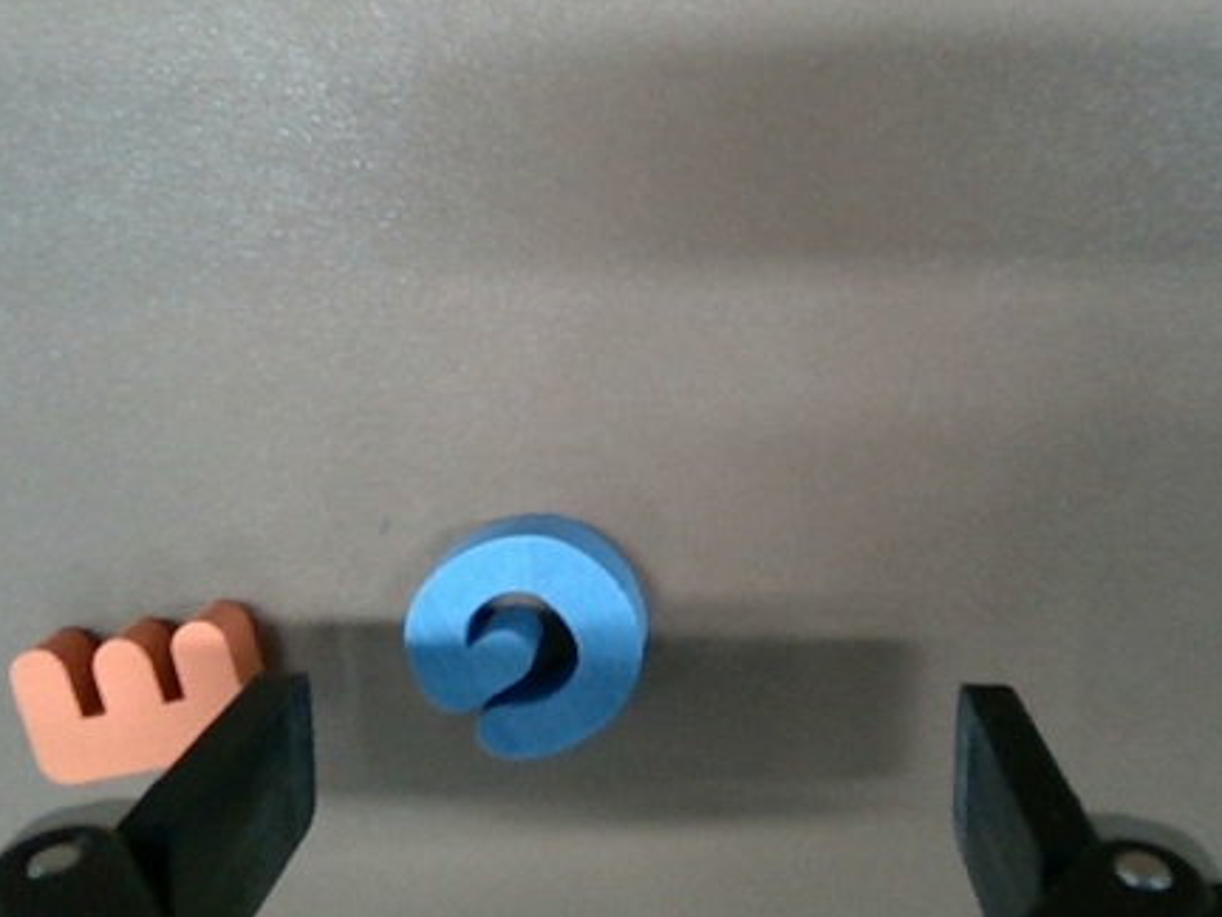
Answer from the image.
- For someone being photographed and looking back at this camera, is the orange letter located at (137, 686) on their right or left?
(A) right (B) left
- (A)
- Which side of the image, left or right, is farther from the orange letter located at (137, 686)?
(A) right (B) left
- (A)
